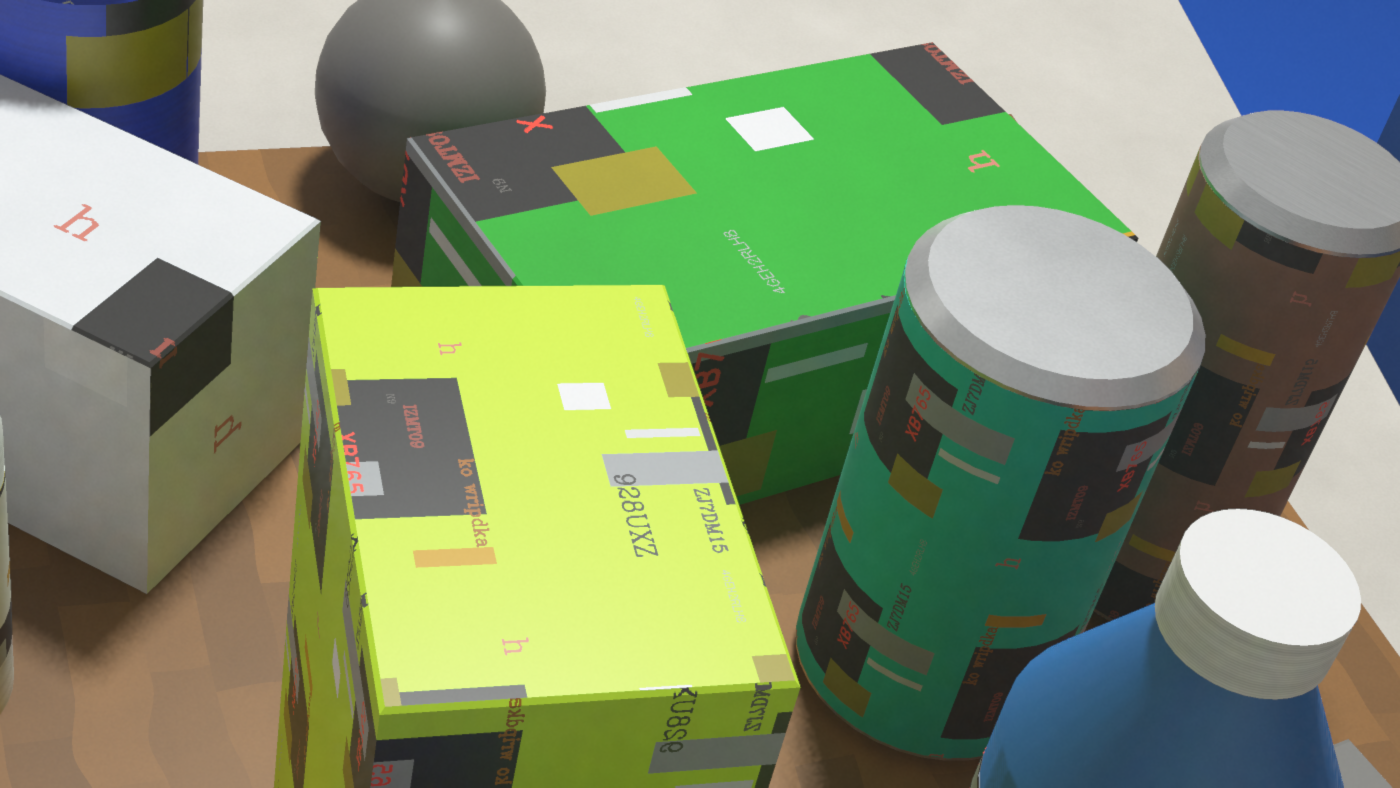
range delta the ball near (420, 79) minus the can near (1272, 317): 10.7 centimetres
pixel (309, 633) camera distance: 39.0 centimetres
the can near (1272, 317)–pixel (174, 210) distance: 25.4 centimetres
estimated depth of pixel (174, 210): 50.4 centimetres
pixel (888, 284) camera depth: 54.8 centimetres
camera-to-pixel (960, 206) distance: 58.0 centimetres
